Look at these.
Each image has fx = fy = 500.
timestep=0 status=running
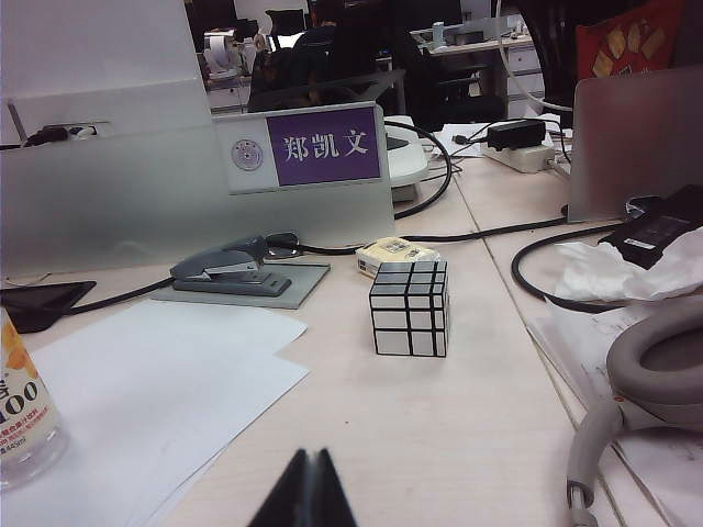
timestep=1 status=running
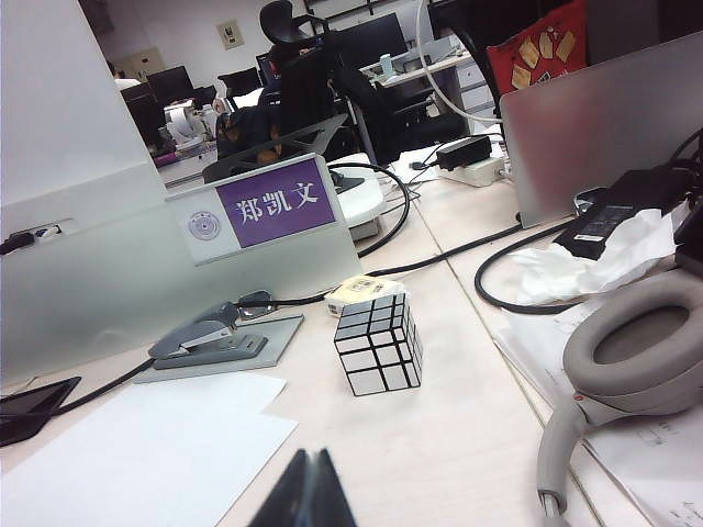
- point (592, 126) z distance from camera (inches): 22.7
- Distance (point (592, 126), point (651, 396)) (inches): 15.4
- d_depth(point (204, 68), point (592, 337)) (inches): 246.9
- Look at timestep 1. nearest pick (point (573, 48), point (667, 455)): point (667, 455)
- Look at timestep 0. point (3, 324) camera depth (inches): 12.6
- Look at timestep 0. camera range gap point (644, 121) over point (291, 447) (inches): 8.6
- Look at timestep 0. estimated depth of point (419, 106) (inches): 130.6
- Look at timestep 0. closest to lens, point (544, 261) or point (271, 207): point (544, 261)
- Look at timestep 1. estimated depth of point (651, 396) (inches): 11.0
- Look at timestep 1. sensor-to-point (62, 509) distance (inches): 15.7
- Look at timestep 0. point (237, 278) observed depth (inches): 21.1
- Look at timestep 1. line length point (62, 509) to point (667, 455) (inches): 17.1
